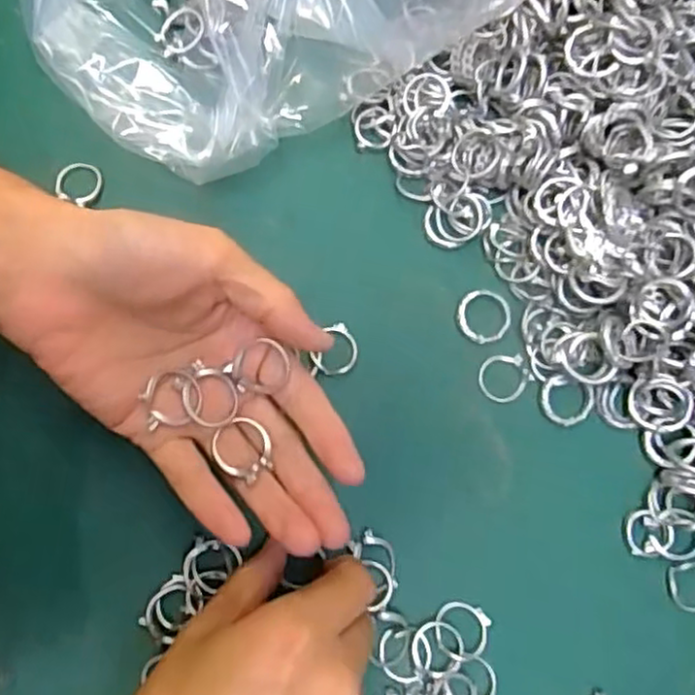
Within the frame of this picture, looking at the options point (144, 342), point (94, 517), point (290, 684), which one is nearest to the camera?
point (290, 684)

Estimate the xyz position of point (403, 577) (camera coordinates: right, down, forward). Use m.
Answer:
(0.020, 0.094, 0.298)

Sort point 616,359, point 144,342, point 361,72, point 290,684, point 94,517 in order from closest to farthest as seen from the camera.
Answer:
point 290,684 → point 144,342 → point 94,517 → point 616,359 → point 361,72

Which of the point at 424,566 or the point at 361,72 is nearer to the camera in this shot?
the point at 424,566

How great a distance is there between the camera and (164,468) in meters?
0.236

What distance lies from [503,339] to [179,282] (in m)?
0.162

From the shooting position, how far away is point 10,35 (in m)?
0.321

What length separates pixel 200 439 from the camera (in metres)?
0.247

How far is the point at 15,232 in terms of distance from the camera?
22.2 cm

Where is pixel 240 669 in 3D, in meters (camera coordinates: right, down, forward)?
(-0.035, 0.099, 0.216)

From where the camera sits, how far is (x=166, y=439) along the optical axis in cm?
24.0

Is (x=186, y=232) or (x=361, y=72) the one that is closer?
(x=186, y=232)

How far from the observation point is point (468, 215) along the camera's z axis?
0.332 metres

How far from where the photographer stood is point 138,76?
304 millimetres

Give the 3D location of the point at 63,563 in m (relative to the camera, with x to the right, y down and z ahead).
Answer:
(-0.118, 0.089, 0.276)

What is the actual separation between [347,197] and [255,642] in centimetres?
20.2

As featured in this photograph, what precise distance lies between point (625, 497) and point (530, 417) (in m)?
0.051

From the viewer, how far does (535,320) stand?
32.9 cm

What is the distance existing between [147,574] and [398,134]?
0.226 metres

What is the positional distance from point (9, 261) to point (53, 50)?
139 mm

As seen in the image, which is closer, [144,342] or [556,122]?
[144,342]

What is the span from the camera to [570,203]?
320mm

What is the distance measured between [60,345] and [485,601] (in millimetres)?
202
